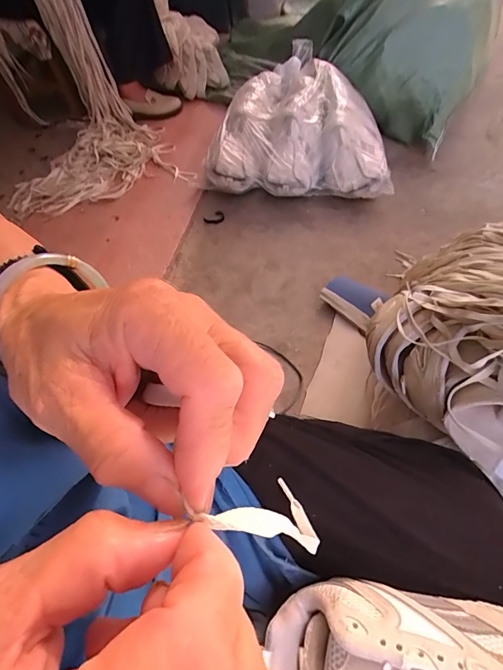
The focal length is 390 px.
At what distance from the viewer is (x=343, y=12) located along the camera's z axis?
131.7 centimetres

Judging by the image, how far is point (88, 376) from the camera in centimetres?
13.0

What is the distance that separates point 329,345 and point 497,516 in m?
0.517

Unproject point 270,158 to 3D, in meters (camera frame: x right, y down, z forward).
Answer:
(0.050, -0.461, 1.016)

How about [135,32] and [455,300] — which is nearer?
[455,300]

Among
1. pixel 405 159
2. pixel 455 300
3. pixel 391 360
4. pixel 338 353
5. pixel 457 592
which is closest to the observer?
pixel 457 592

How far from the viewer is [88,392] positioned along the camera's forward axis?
5.00 inches

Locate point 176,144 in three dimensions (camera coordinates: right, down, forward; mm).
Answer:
(-262, -666, 1360)

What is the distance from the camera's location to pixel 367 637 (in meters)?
0.236

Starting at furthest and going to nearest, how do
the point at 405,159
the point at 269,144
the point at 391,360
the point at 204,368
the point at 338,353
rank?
the point at 405,159
the point at 269,144
the point at 338,353
the point at 391,360
the point at 204,368

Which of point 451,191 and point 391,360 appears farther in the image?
point 451,191

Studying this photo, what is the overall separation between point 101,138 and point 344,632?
1.442 meters

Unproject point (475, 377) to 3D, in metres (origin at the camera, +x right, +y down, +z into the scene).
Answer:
(0.224, 0.043, 0.390)

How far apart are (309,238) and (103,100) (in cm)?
91.3

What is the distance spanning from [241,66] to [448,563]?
1.760 metres

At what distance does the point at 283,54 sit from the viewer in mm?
1301

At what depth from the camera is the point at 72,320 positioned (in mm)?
134

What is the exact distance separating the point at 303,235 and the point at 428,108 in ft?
1.583

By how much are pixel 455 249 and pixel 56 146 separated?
151.5 centimetres

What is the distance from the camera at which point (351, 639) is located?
23.6cm

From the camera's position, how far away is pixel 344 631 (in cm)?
24.1

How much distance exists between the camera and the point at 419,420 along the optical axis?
52.1cm
